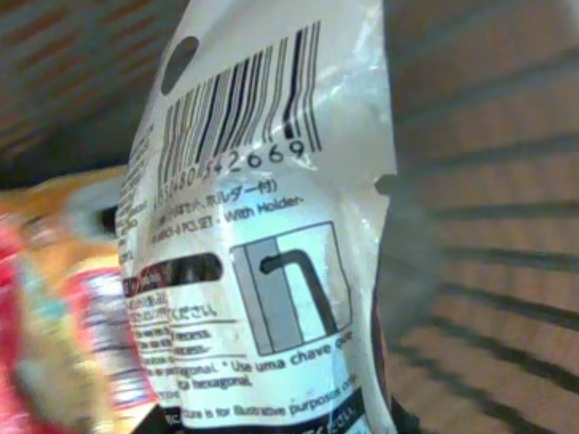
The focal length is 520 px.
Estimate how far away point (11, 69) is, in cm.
19.1
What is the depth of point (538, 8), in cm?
21.2
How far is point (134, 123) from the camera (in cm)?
31.4
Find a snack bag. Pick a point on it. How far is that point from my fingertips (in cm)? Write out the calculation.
Where the fingertips would meet: at (276, 419), depth ≈ 9.5 cm
Snack bag: at (51, 219), depth ≈ 27.2 cm
Forward = object depth − fingertip depth = 27.2 − 9.5 = 17.7 cm
Right of the fingertips ≈ -12.0 cm
Down from the fingertips ≈ -4.2 cm
Straight-line distance = √(forward² + right² + down²) = √(17.7² + (-12.0)² + (-4.2)²) = 21.8 cm
